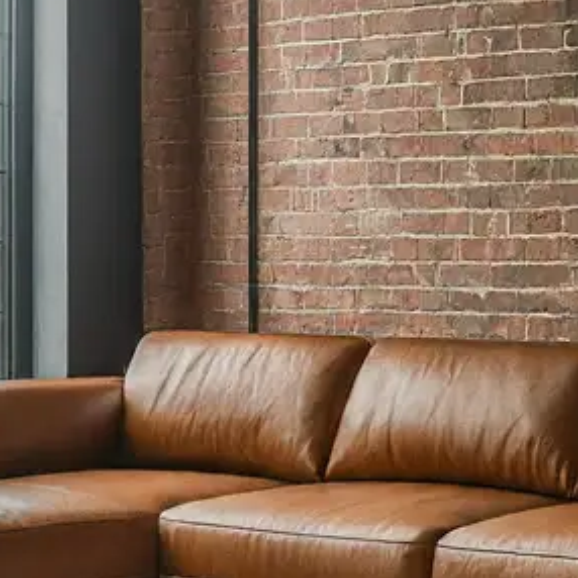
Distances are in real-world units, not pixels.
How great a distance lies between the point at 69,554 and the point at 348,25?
1994 mm

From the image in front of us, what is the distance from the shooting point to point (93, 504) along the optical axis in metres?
5.34

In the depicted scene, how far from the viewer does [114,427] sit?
6.23 metres

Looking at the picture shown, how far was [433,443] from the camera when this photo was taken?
18.3ft

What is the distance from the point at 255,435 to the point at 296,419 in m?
0.14

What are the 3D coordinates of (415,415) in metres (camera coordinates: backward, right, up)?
(-5.62, 0.32, -0.32)

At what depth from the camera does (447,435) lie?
5.55m

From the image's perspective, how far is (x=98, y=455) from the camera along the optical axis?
6178 mm

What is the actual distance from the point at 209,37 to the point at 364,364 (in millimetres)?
1427

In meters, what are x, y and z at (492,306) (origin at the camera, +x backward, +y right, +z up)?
(-6.12, 0.56, -0.05)

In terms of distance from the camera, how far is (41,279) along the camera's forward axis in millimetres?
6714

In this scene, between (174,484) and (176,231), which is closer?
(174,484)

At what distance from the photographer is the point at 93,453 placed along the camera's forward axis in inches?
243

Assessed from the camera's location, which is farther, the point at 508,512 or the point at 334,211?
the point at 334,211

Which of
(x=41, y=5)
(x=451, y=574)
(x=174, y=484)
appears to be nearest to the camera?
(x=451, y=574)

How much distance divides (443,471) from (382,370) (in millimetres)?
351

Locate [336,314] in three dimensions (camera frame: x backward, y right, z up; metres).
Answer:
(-6.45, 0.14, -0.07)

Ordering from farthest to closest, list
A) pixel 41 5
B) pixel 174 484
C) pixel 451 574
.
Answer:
1. pixel 41 5
2. pixel 174 484
3. pixel 451 574

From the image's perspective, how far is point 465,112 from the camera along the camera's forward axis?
243 inches

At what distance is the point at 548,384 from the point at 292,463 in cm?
79

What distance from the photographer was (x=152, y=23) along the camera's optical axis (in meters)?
6.83

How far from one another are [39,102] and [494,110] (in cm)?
146

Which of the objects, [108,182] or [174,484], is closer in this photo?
[174,484]
